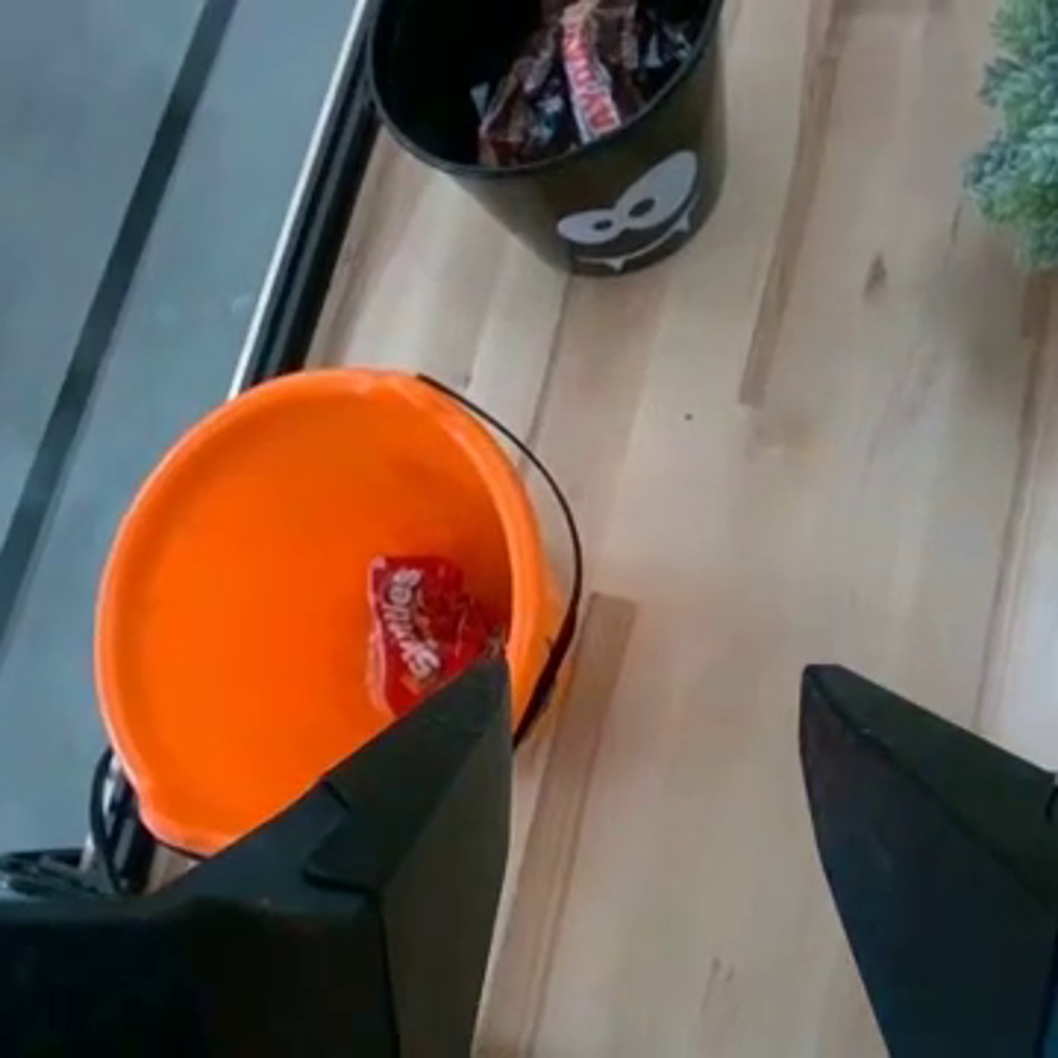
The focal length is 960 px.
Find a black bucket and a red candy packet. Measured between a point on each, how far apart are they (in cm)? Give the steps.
Black bucket: pixel (606, 207), depth ≈ 38.5 cm
Red candy packet: pixel (436, 630), depth ≈ 40.7 cm
Gap across the image ≈ 18.8 cm
Depth gap = 40.7 - 38.5 = 2.2 cm
Distance = √(gap across the image² + depth gap²) = √(18.8² + 2.2²) = 18.9 cm
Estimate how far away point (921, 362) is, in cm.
40.2
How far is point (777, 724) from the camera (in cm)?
38.9
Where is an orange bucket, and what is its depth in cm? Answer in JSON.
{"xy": [339, 471], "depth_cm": 37.2}
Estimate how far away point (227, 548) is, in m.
0.368
